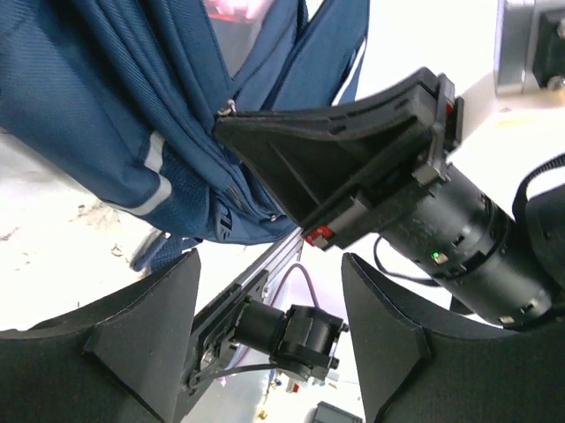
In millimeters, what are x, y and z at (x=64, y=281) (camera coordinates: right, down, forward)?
(-123, 37, 190)

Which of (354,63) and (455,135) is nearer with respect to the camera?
(455,135)

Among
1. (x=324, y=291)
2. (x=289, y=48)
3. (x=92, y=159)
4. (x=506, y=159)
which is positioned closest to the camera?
(x=92, y=159)

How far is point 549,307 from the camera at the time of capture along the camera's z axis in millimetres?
185

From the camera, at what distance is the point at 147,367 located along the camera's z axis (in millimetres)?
93

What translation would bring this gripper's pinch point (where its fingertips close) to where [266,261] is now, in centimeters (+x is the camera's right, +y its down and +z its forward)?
(-2.5, 5.5, 41.3)

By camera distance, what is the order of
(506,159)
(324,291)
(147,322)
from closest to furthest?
1. (147,322)
2. (506,159)
3. (324,291)

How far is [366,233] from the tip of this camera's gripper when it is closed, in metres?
0.06

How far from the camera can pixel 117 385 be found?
0.08 meters

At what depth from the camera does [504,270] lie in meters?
0.18

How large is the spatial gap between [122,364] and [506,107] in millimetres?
159

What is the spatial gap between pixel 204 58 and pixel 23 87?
68 mm

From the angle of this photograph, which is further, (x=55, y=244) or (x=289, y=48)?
(x=289, y=48)

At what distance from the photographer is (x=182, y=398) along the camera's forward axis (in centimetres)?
39.3

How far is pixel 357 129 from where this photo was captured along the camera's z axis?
16.2 cm

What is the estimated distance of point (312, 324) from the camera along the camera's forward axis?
1.435ft

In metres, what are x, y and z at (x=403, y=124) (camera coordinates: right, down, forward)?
(0.052, -0.040, 0.151)

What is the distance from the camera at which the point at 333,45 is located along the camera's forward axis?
1.051ft

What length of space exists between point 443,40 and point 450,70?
0.161 ft

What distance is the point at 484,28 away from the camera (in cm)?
53.6

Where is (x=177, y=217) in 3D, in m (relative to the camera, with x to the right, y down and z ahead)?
(-0.063, 0.001, 0.203)

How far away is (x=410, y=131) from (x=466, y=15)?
0.54m

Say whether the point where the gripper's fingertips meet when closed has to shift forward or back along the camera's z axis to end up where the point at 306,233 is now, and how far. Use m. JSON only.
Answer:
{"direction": "forward", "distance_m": 0.053}

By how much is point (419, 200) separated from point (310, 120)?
0.07 metres

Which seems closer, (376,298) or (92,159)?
(376,298)

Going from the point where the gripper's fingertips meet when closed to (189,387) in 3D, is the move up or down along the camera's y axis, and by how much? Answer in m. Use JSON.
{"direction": "down", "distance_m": 0.181}
